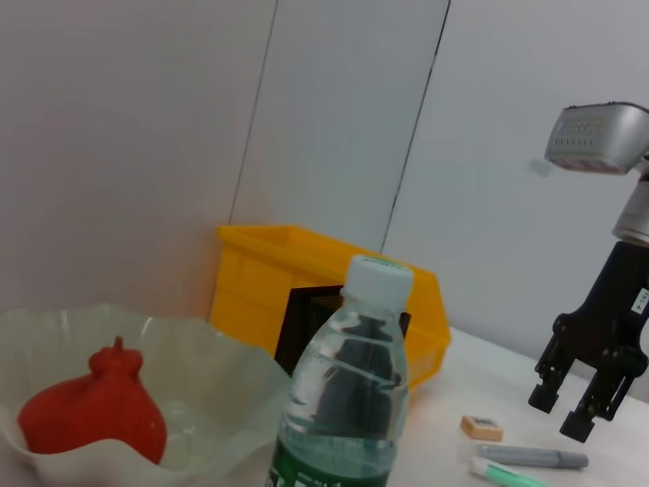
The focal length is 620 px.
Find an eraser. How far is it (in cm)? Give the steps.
Location: (480, 427)
Opposite edges: (459, 425), (503, 432)
Apparent span = √((503 − 459)² + (432 − 425)²) = 45 px
Real span ≈ 3.9 cm
Depth = focal length × real span ÷ apparent span = 620 × 3.9 ÷ 45 = 53.7 cm
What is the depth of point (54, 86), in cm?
43.4
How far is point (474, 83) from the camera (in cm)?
93.2
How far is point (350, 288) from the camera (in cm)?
29.4
